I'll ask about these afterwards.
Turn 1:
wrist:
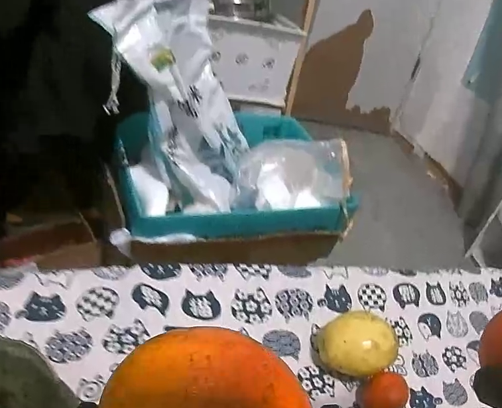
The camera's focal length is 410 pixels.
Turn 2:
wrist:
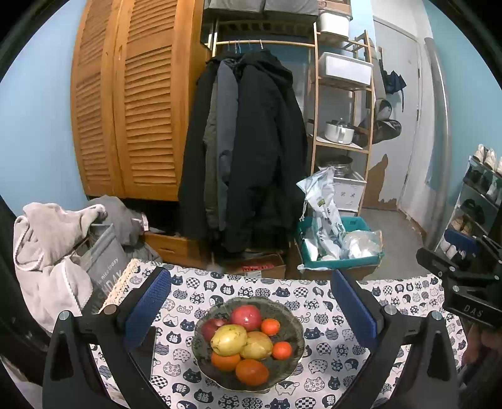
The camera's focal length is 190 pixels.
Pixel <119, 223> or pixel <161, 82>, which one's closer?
pixel <161, 82>
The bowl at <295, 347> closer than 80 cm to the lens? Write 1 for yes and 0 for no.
1
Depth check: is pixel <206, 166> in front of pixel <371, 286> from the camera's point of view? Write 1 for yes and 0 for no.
0
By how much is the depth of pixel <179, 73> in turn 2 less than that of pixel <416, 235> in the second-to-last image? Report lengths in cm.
82.3
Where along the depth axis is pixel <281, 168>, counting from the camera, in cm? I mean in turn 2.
67.5
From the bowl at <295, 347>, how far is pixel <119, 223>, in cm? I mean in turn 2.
80.3
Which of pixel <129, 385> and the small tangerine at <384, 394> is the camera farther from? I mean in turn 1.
small tangerine at <384, 394>
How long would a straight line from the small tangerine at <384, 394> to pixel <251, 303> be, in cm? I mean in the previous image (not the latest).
16.0
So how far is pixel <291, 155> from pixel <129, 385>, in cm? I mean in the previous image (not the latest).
55.5
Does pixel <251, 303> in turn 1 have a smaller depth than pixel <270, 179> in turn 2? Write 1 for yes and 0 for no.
1
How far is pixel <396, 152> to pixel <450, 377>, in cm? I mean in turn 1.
160.1
